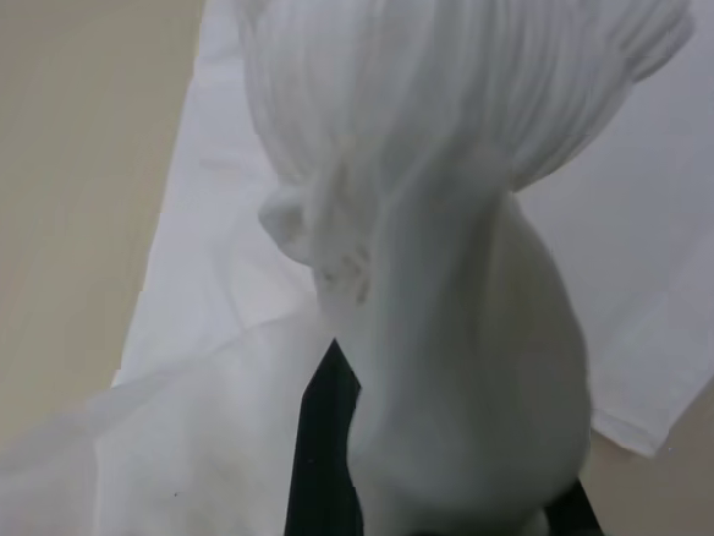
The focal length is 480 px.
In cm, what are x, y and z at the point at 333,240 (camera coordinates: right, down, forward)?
(-0.4, -0.5, 8.4)

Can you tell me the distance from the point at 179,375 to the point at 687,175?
0.696ft

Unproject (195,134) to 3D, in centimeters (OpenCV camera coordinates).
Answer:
(-9.4, -7.8, 27.9)

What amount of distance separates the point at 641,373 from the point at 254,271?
0.477 feet

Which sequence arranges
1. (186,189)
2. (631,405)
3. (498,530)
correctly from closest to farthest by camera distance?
1. (498,530)
2. (631,405)
3. (186,189)

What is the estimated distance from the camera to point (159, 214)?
260 mm

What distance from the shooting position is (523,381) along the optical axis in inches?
2.85

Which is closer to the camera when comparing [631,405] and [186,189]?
[631,405]

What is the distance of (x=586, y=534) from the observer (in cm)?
6.1

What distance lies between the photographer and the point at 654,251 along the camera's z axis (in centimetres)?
17.8

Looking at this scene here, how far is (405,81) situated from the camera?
0.092 metres

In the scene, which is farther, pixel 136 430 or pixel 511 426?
pixel 136 430

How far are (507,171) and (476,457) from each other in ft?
0.171

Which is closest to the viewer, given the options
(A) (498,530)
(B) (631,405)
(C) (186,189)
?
(A) (498,530)

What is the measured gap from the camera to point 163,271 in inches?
9.43

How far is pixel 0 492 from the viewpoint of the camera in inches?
7.44

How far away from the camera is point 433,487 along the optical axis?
67mm

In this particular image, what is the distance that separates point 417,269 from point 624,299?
0.134 meters

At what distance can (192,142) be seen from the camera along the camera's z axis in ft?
0.903

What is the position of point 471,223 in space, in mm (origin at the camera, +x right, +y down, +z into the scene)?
(18, -7, 77)

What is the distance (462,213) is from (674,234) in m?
0.143

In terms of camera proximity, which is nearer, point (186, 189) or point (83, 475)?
point (83, 475)

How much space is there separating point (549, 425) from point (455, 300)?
0.077 ft
